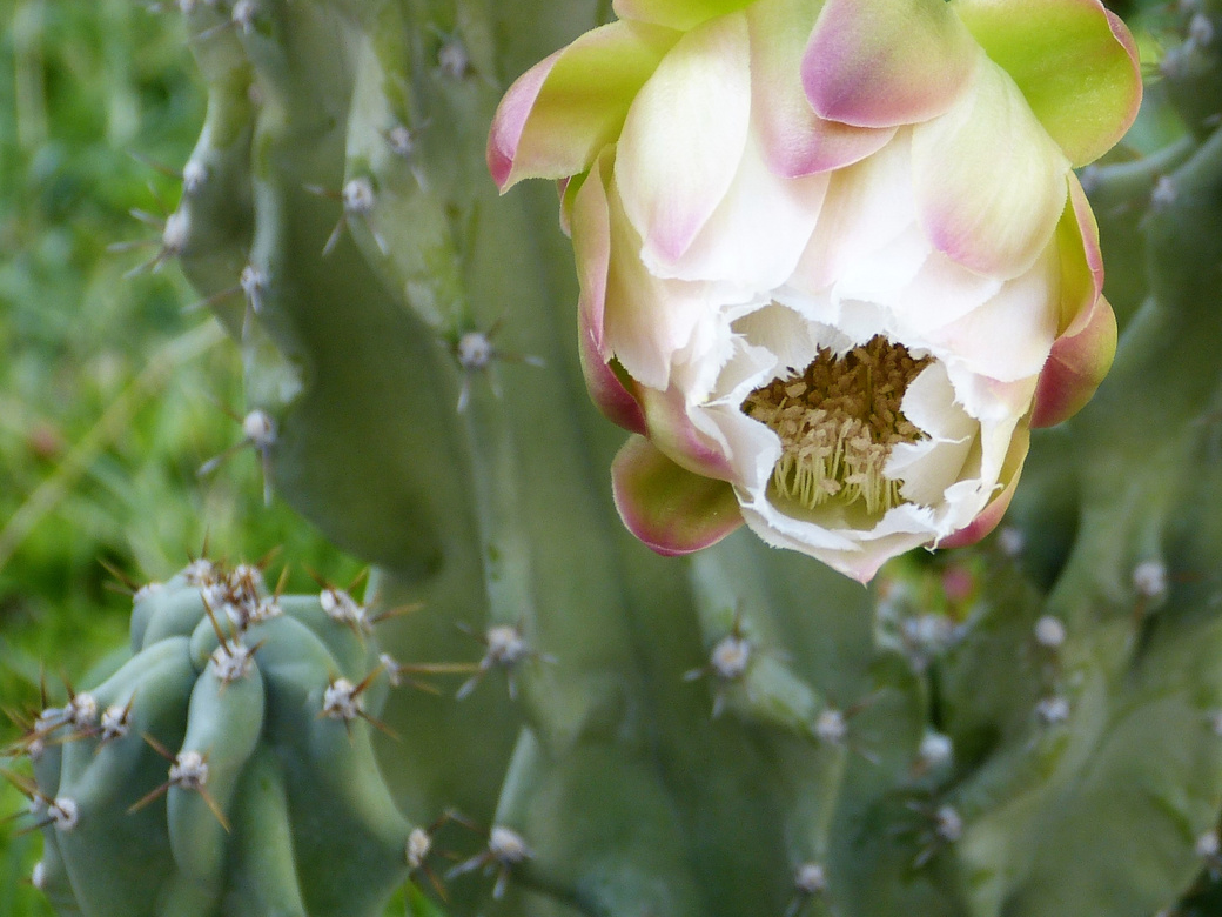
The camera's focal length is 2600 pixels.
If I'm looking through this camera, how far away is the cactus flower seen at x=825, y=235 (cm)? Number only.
33.4

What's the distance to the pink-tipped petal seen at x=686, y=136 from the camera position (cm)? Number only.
33.9

